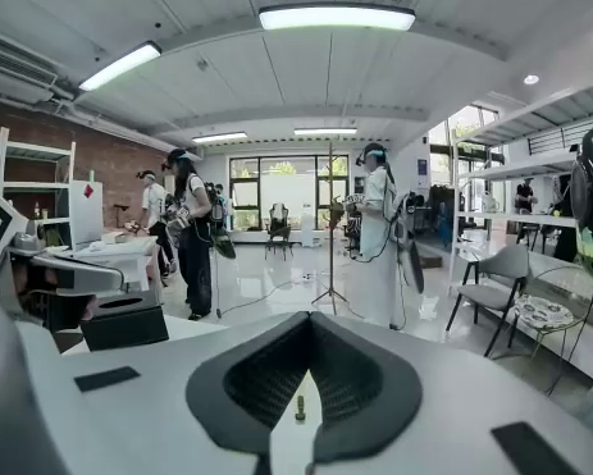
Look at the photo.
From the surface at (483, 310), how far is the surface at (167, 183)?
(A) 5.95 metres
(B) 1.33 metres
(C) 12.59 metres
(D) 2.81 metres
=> (A) 5.95 metres
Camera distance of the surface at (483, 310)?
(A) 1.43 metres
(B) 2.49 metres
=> (A) 1.43 metres
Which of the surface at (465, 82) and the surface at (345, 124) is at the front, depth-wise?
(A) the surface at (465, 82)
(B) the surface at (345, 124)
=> (A) the surface at (465, 82)
